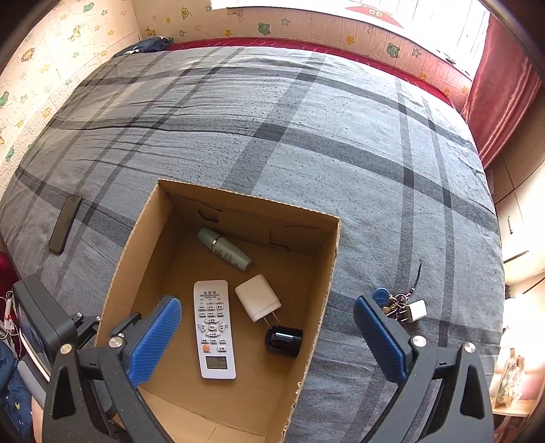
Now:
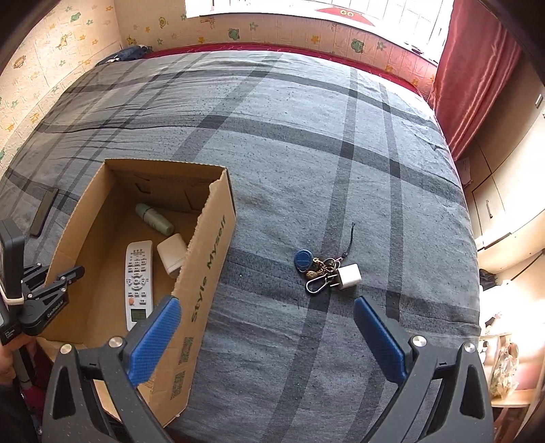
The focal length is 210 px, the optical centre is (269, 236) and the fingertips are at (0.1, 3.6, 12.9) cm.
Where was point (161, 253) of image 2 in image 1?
[242, 297]
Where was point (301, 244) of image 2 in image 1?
[378, 281]
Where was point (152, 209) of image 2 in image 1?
[223, 238]
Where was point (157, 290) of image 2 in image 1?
[235, 334]
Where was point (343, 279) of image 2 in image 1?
[413, 315]
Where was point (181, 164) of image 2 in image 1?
[277, 204]
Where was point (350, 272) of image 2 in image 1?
[419, 308]
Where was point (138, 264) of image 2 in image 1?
[212, 309]
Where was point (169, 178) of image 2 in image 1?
[256, 214]
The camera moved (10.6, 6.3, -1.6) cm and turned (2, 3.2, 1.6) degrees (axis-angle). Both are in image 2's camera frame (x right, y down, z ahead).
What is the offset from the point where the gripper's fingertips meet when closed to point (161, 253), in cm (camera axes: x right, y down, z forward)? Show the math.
Match in image 1: (242, 297)
Lens distortion: too large to triangulate
Depth ≈ 26.6 cm
Right of the camera ≈ -15.1 cm
Down from the camera ≈ 2.4 cm
Offset = (right, down, depth) − fingertips = (-15.1, 2.4, 26.6) − (0.1, 3.6, 12.9) = (-15.2, -1.2, 13.7) cm
Between the fingers? no
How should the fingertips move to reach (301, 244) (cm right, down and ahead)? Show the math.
Match in image 1: (378, 281)
Lens distortion: too large to triangulate
Depth ≈ 31.0 cm
Right of the camera = (x − centre x) × depth / focal length = (301 − 269) × 31.0 / 210 = 4.7 cm
Down from the camera = (y − centre y) × depth / focal length = (244 − 236) × 31.0 / 210 = 1.2 cm
Offset = (right, down, depth) − fingertips = (4.7, 1.2, 31.0) − (0.1, 3.6, 12.9) = (4.6, -2.4, 18.1) cm
Between the fingers? no
